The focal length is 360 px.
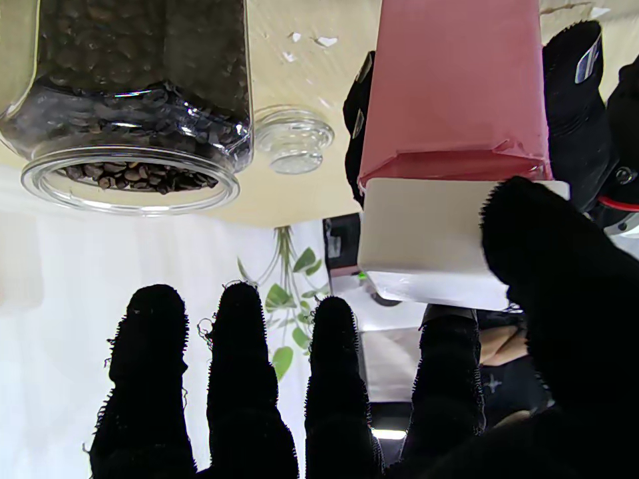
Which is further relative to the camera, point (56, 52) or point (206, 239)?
point (206, 239)

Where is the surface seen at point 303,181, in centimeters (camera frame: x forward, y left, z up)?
(62.9, 2.6, 10.0)

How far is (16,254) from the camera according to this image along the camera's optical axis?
17.35 inches

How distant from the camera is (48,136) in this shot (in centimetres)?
15.2

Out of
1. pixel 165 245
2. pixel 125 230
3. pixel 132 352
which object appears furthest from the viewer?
pixel 165 245

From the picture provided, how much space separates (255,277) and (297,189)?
344mm

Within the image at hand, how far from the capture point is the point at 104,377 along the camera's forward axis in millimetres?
494

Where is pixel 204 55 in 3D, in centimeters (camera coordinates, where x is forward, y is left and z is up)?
(16.3, 5.1, 8.2)

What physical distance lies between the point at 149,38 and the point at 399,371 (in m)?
3.240

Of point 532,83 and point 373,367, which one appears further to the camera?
point 373,367

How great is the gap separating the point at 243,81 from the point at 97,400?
1.578ft

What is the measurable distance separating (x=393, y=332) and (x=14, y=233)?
291.2 centimetres

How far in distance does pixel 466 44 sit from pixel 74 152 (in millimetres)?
151

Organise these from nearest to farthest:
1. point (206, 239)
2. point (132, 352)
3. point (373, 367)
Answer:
point (132, 352) → point (206, 239) → point (373, 367)

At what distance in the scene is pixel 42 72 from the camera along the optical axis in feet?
0.453

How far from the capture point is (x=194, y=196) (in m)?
0.224

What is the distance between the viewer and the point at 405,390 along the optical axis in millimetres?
3052

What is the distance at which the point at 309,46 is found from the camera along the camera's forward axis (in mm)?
295

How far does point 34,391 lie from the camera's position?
1.365ft

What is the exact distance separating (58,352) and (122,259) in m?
0.163

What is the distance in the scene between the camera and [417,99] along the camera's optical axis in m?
0.117

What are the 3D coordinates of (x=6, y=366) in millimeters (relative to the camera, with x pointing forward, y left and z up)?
(399, 335, -137)

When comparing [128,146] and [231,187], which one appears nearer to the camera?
[128,146]
